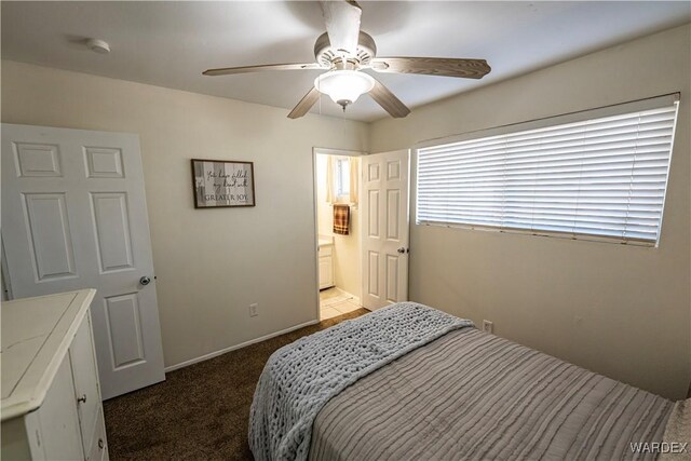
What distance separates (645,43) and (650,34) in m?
0.05

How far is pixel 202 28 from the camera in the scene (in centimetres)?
150

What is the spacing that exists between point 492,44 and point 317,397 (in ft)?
7.12

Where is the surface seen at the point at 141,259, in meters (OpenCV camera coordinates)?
(-1.57, 0.22, 2.15)

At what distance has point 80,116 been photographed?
1973mm

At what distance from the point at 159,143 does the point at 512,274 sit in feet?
10.2

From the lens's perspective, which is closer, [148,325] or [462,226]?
[148,325]

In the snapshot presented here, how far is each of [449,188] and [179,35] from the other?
94.3 inches

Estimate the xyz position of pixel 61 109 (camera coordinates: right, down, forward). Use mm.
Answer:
(-1950, -829, 1913)

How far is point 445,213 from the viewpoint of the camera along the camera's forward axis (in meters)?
2.83

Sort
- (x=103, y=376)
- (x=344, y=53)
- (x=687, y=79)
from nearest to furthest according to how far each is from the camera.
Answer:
(x=344, y=53)
(x=687, y=79)
(x=103, y=376)

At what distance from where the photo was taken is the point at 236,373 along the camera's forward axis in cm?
242

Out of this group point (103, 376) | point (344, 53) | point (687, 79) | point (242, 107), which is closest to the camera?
point (344, 53)

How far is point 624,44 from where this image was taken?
5.61 ft

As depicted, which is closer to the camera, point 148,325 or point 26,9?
point 26,9

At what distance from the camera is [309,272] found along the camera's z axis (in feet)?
10.6

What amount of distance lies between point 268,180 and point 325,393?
2.14 m

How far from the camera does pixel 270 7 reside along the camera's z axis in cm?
133

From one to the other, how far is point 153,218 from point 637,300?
11.5 ft

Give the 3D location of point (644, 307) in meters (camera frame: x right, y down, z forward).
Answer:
(1.88, 0.48, 1.76)

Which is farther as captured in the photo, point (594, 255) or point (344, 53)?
point (594, 255)

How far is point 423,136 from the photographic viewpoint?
2.90 m

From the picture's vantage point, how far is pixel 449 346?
5.15 ft
